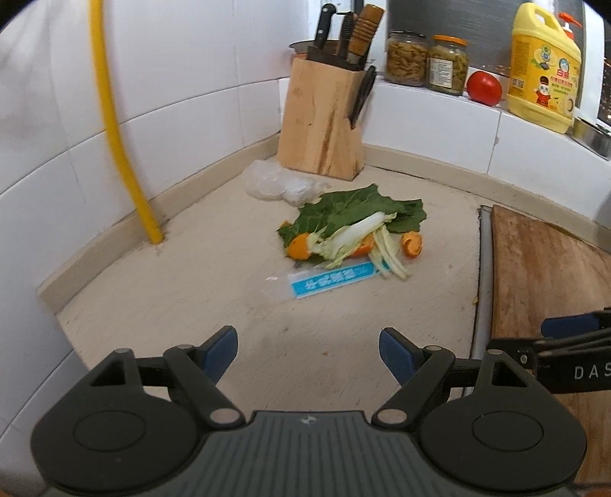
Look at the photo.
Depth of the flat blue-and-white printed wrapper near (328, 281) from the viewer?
The flat blue-and-white printed wrapper near (328, 281) lies at roughly 0.287 m from the camera.
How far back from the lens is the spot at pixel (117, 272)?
Relative to the camera, the spot at pixel (117, 272) sits at a depth of 0.310 m.
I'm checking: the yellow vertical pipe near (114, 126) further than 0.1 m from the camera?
yes
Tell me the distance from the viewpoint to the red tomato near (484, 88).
The photo places the red tomato near (484, 88) at a depth of 0.350 m.
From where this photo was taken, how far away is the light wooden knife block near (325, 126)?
The camera's distance to the light wooden knife block near (325, 126) comes out to 0.427 m.
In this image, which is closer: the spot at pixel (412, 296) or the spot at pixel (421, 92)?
Weighing the spot at pixel (412, 296) against the spot at pixel (421, 92) for camera distance, the nearer is the spot at pixel (412, 296).
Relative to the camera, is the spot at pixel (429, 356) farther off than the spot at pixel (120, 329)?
no
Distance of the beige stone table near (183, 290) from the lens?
In camera coordinates, the beige stone table near (183, 290) has a depth of 0.288 m.
